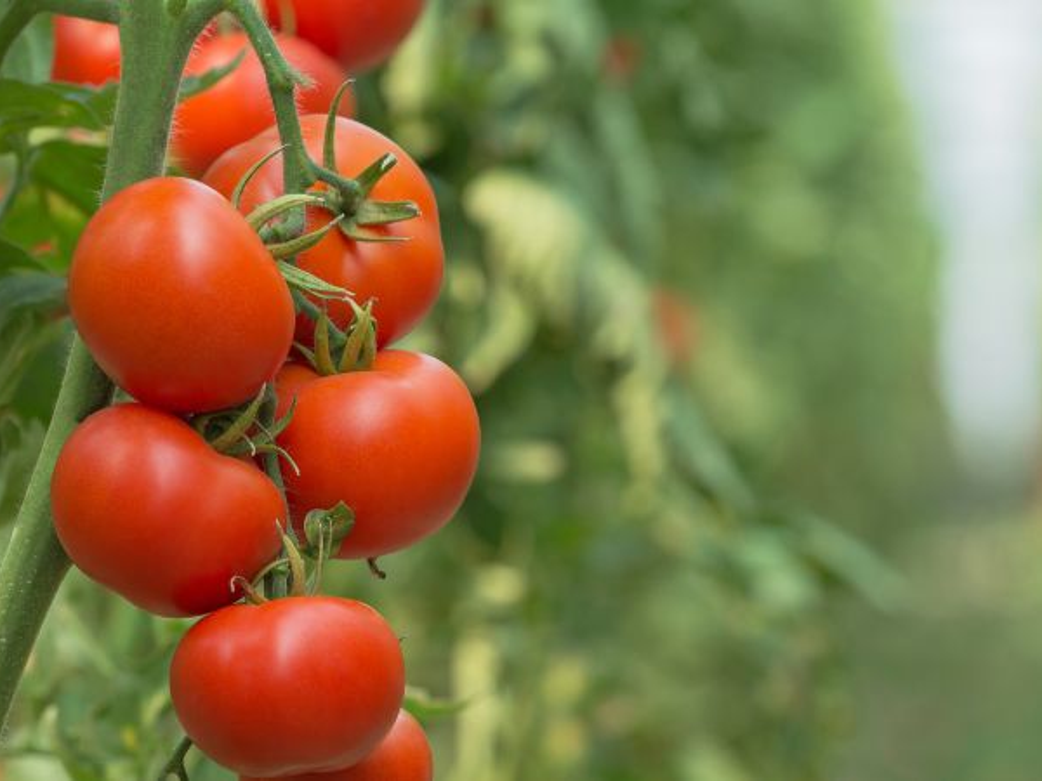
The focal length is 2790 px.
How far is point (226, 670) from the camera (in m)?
0.741
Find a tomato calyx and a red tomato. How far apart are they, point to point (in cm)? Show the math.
Tomato calyx: pixel (301, 557), depth ≈ 76.0 cm
Red tomato: pixel (342, 254), depth ≈ 77.6 cm
Gap across the image ≈ 8.4 cm
Depth gap = 77.6 - 76.0 = 1.6 cm
Distance = sqrt(gap across the image^2 + depth gap^2) = sqrt(8.4^2 + 1.6^2) = 8.6 cm
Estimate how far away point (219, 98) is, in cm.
87.1
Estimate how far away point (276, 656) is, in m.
0.736
